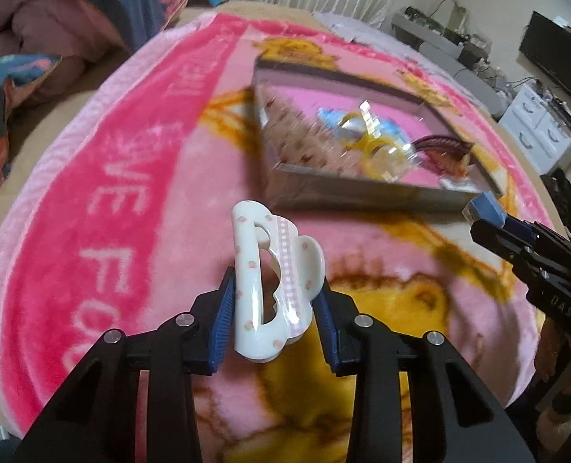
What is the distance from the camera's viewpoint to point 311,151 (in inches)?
6.97

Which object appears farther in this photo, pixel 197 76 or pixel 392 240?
pixel 197 76

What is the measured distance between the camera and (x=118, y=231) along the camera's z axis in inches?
5.41

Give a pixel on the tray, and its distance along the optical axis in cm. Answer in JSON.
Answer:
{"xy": [353, 197], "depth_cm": 17.4}

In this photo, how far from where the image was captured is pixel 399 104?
34.0cm

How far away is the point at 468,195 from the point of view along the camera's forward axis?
0.647 feet

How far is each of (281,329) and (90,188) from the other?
0.18 metres

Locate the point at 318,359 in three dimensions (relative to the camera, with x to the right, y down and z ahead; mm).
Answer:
(19, 70, 120)

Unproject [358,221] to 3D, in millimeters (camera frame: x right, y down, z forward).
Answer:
(57, -7, 185)

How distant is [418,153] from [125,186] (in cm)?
32.7

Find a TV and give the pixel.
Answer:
(556, 62)

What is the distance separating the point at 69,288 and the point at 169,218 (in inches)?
3.45

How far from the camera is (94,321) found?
105mm

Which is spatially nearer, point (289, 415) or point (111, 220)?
point (289, 415)

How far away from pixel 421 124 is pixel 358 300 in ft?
1.15

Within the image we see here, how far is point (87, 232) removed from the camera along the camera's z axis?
0.13 metres

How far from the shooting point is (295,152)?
6.25 inches

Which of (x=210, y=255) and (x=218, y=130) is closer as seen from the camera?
(x=210, y=255)

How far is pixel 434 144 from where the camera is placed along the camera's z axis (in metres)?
0.24

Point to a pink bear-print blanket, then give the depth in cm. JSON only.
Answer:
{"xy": [122, 209], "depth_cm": 14.6}
